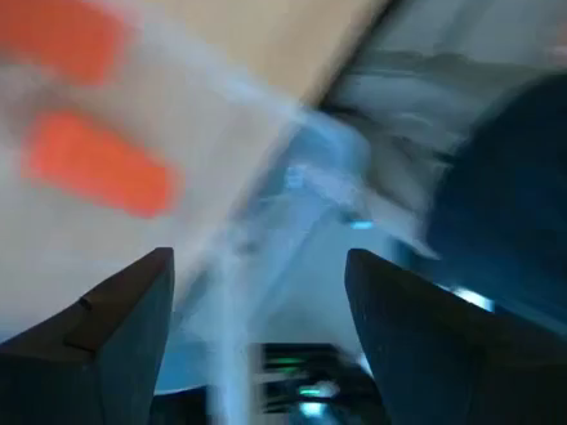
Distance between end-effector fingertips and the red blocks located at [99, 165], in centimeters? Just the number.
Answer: 12.2
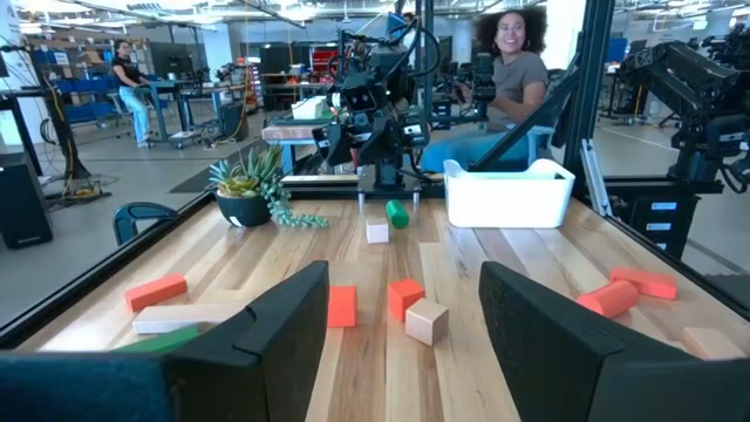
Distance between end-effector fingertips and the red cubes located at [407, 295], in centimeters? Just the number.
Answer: 28.7
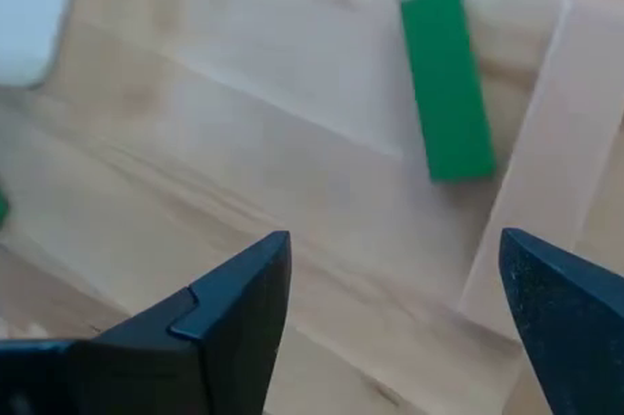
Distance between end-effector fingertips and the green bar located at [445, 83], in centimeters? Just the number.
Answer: 8.3
